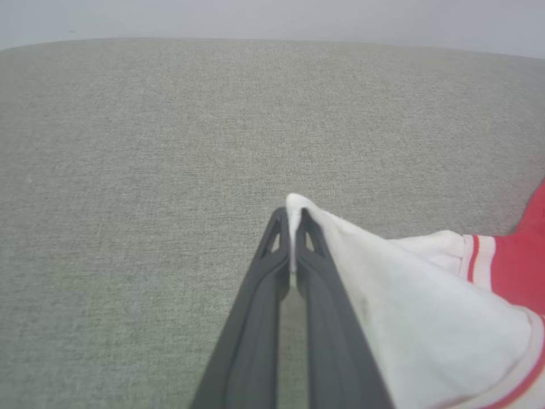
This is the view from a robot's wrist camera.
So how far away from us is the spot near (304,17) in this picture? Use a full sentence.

The spot near (304,17) appears at a camera distance of 501 millimetres.

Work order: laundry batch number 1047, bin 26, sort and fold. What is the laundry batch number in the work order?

The laundry batch number is 1047.

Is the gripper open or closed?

Closed on the cloth

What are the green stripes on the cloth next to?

The stripes on the cloth are red, not green, and they are next to white and red fabric.

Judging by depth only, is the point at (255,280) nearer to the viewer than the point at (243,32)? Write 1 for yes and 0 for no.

1

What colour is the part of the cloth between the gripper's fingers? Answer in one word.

White

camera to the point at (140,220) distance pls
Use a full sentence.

The camera's distance to the point at (140,220) comes out to 174 millimetres.

